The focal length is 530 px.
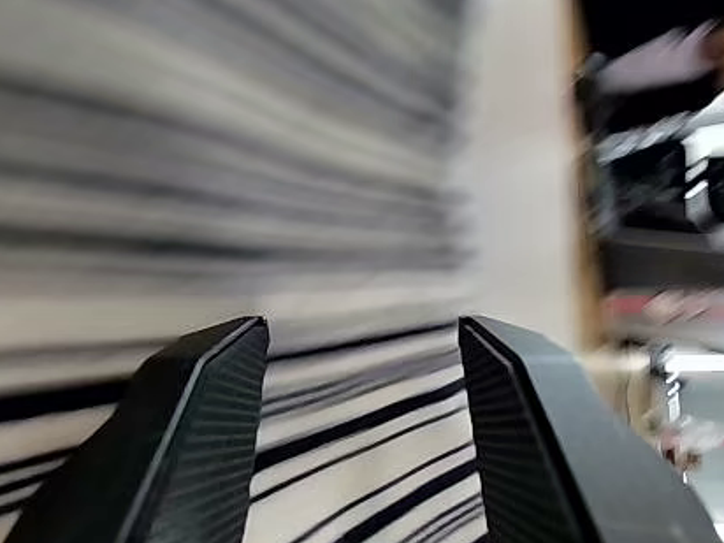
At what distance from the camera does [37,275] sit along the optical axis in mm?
90

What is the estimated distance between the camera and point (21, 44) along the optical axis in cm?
9.3

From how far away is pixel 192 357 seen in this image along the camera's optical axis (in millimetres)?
76

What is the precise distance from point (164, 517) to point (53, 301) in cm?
5.0

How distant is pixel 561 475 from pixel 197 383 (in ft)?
0.152

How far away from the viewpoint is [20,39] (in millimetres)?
94

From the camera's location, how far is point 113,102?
101mm

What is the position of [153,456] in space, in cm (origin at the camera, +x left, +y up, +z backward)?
(2.3, -2.1, -6.0)

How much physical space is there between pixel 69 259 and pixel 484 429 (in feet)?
0.248

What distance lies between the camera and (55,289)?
0.299 feet

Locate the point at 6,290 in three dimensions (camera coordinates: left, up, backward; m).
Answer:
(0.057, -0.003, -0.086)

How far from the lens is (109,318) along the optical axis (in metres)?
0.095

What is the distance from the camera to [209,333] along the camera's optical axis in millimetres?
86

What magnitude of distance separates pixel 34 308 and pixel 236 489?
0.146 feet

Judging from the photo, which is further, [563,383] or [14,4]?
[14,4]

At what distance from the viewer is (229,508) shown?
0.264ft

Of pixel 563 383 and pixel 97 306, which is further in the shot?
pixel 97 306

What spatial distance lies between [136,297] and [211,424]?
37mm

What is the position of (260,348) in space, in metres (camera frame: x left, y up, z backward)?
(0.018, -0.014, -0.093)
